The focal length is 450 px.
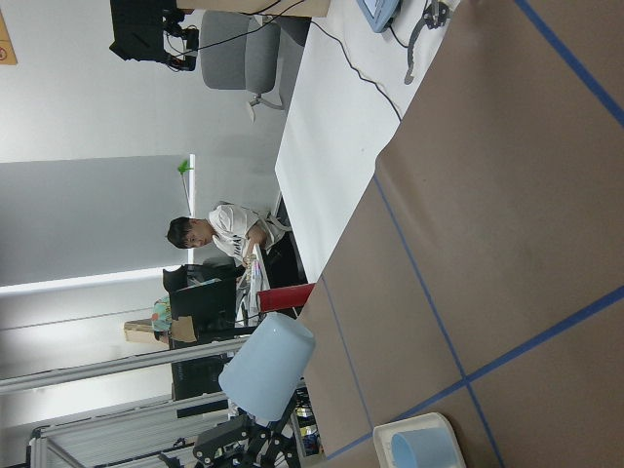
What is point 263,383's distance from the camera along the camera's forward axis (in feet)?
1.471

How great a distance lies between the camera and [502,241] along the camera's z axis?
1.861ft

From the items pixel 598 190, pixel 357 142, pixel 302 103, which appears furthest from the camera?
pixel 302 103

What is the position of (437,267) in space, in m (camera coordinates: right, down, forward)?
(0.193, 0.055, 0.702)

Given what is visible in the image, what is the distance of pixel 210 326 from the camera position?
226.1cm

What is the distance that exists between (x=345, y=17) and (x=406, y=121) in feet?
1.759

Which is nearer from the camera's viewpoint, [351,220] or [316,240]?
[351,220]

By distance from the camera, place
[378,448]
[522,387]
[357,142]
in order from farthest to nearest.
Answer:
[357,142] > [378,448] > [522,387]

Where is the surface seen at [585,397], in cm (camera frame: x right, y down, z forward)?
(29.0, 17.5, 47.8)

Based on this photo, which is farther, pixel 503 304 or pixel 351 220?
pixel 351 220

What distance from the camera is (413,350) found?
794mm

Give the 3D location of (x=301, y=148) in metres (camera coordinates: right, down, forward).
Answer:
(-0.039, -0.286, 1.534)

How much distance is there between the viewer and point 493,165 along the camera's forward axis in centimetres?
56.6

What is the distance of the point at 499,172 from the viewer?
21.99 inches

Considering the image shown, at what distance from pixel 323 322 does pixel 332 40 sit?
0.759 m

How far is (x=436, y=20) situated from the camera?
2.475 feet

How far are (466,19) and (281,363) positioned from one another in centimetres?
48.5

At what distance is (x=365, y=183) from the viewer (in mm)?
1121

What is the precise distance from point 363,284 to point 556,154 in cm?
53.5

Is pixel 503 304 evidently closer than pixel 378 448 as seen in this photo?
Yes

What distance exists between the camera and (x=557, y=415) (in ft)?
1.689

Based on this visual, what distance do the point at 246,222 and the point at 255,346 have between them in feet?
7.351

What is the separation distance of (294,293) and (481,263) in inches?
32.59
